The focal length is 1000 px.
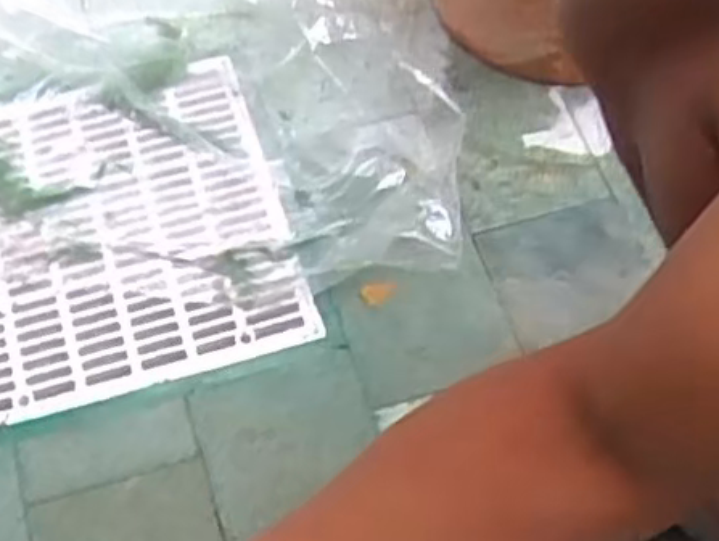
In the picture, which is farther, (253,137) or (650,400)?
(253,137)

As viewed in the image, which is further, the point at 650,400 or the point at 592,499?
the point at 592,499

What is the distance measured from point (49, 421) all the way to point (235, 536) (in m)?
0.131

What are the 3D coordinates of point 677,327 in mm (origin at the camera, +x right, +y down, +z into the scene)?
(92, 17, 292)

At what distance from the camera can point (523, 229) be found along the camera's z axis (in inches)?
25.80

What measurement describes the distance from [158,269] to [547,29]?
288mm

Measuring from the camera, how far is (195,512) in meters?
0.556

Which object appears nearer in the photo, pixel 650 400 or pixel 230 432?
pixel 650 400

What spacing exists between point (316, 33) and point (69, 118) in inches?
6.96

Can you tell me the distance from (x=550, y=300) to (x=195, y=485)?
0.244 meters

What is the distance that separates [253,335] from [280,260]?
0.174 ft

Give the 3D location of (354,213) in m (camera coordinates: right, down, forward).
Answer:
(-0.003, -0.036, 0.637)

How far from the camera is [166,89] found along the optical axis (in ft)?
2.260

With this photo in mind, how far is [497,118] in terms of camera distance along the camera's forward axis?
693 mm

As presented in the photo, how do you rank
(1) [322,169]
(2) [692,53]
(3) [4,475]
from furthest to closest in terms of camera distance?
1. (1) [322,169]
2. (3) [4,475]
3. (2) [692,53]

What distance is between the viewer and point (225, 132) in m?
0.674

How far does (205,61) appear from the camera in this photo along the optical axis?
2.298ft

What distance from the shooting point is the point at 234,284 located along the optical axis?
62.3 centimetres

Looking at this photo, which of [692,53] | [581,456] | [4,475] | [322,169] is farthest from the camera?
[322,169]

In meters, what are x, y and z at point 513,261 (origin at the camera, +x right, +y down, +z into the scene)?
(0.098, -0.006, 0.639)

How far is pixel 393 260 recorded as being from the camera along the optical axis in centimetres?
58.5

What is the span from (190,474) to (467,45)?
358 millimetres

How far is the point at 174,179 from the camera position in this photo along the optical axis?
657 millimetres
